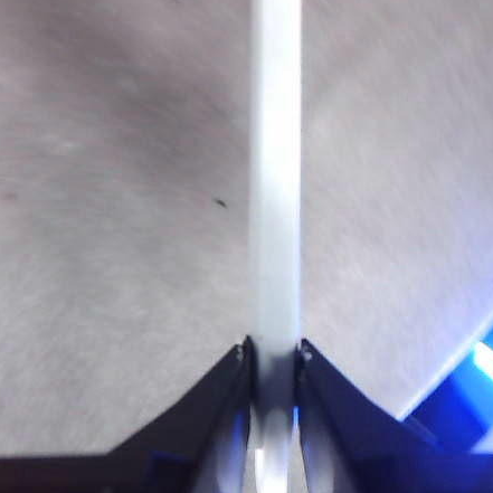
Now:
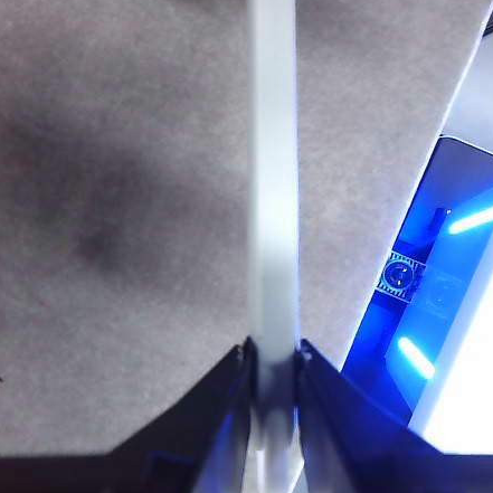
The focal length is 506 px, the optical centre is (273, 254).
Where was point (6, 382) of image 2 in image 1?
[228, 206]
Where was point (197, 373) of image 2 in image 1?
[389, 255]
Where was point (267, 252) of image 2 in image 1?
moved
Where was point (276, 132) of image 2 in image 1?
moved
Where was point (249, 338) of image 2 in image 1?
on the gripper
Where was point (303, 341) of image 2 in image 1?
on the gripper
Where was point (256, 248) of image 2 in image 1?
moved
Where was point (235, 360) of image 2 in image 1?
on the gripper
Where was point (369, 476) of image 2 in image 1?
on the gripper
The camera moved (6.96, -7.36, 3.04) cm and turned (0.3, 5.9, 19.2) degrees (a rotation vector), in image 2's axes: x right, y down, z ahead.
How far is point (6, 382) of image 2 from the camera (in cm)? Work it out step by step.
In image 1: (228, 206)
Lens distortion: small
Without the rotation = (228, 206) rotated by (-0.3, -5.9, -19.2) degrees = (163, 234)
Shift in x = 163 − 6 = 157 px
Pixels from centre = 163 − 273 = -110 px
Depth = (focal length × move right − pixels from centre × move ahead) ÷ shift = (506 × 6.96 − (-110) × 3.04) ÷ 157 = (3521.76 − (-334.4)) ÷ 157 = 3856.16 ÷ 157 = 24.6 cm
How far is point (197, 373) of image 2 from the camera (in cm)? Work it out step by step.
In image 1: (389, 255)
Lens distortion: small
Without the rotation = (389, 255) rotated by (-0.3, -5.9, -19.2) degrees = (331, 229)
Shift in y = 229 − 373 = -144 px
Pixels from centre = 229 − 254 = -25 px
Depth = (focal length × move down − pixels from centre × move ahead) ÷ shift = (506 × (-7.36) − (-25) × 3.04) ÷ (-144) = (-3724.16 − (-76)) ÷ (-144) = -3648.16 ÷ (-144) = 25.3 cm
